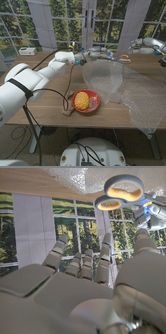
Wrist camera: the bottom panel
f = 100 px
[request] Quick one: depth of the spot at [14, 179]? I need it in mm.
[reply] 417
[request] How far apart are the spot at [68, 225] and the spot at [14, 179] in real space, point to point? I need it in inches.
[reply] 9.4
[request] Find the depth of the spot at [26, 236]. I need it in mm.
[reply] 491
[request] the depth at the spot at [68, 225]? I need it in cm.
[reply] 55.8
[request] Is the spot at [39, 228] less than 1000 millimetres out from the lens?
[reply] Yes
